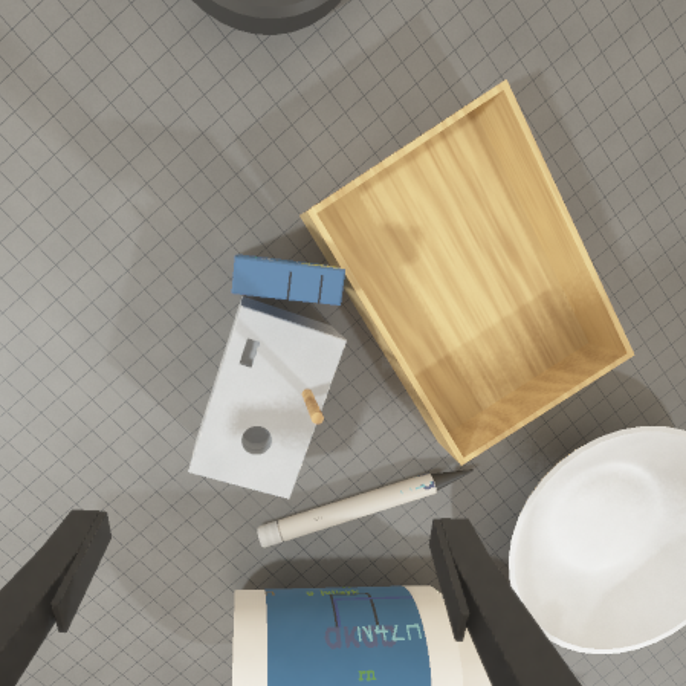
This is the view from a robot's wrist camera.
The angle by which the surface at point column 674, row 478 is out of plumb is 58°.
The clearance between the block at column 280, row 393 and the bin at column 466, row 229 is 1.5 cm.
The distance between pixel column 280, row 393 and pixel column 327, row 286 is 5.0 cm.
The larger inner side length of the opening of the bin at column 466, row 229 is 13.1 cm.
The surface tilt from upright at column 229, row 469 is 90°.
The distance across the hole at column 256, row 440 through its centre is 1.3 cm.
